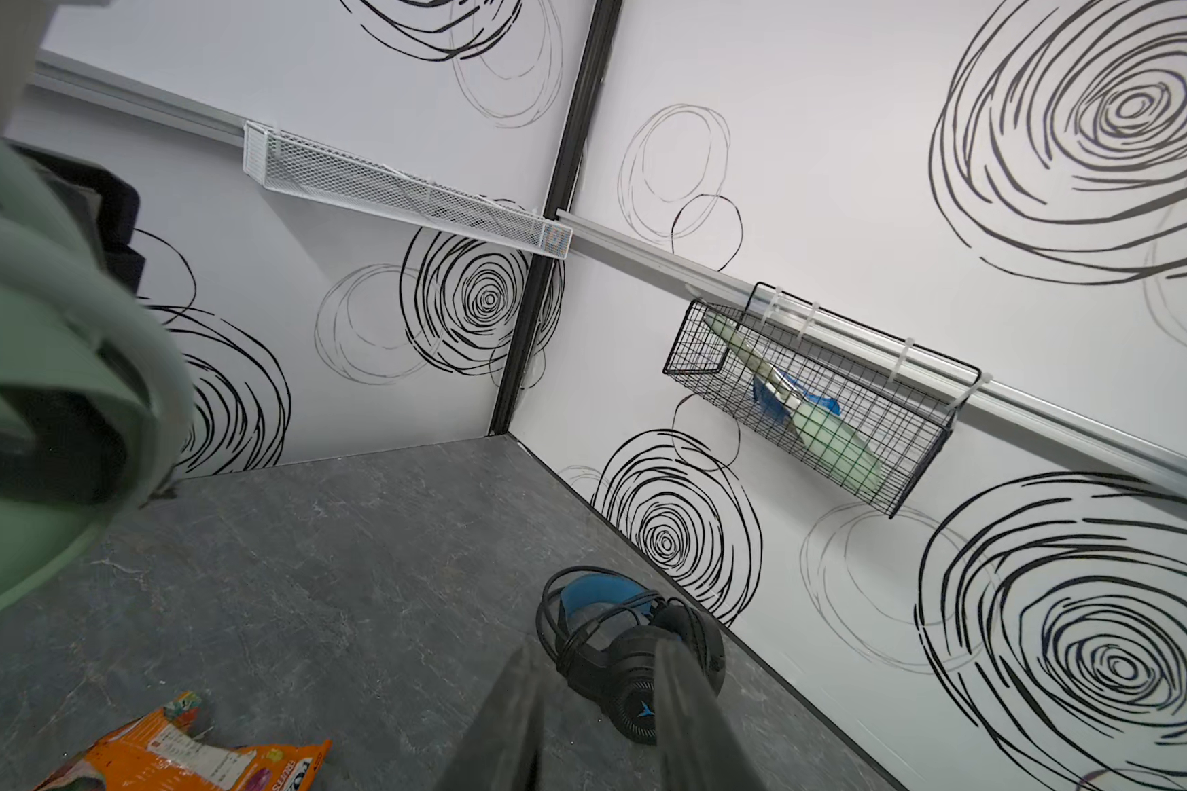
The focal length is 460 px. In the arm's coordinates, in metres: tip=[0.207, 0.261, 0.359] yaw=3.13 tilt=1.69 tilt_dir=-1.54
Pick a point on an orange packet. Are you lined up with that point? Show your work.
Orange packet: pixel (147, 770)
Where the gripper would land if it went straight down: below the image
Error right in the image ≈ -0.194 m
Error up in the image ≈ 0.128 m
Image right, in the arm's axes = (cos(yaw), sin(yaw)) = (cos(3.13), sin(3.13)) = (-1.000, 0.012)
Image up, in the arm's axes = (-sin(yaw), cos(yaw)) = (-0.012, -1.000)
Move = error right * image right + error up * image up = -0.194 * (-1.000, 0.012) + 0.128 * (-0.012, -1.000) = (0.192, -0.130) m
New position = tip + move = (0.207, 0.261) + (0.192, -0.130) = (0.399, 0.131) m
Length of the move = sqrt(0.192^2 + (-0.130)^2) = 0.232 m
Lined up (within 0.02 m)? 0.232 >= 0.02, so no
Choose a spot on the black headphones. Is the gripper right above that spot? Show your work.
Black headphones: pixel (609, 677)
Where the gripper would land if it went straight down: below the image
Error right in the image ≈ 0.113 m
Error up in the image ≈ 0.266 m
Image right, in the arm's axes = (cos(yaw), sin(yaw)) = (cos(3.13), sin(3.13)) = (-1.000, 0.012)
Image up, in the arm's axes = (-sin(yaw), cos(yaw)) = (-0.012, -1.000)
Move = error right * image right + error up * image up = 0.113 * (-1.000, 0.012) + 0.266 * (-0.012, -1.000) = (-0.116, -0.265) m
New position = tip + move = (0.207, 0.261) + (-0.116, -0.265) = (0.091, -0.004) m
Length of the move = sqrt((-0.116)^2 + (-0.265)^2) = 0.289 m
Lined up (within 0.02 m)? 0.289 >= 0.02, so no
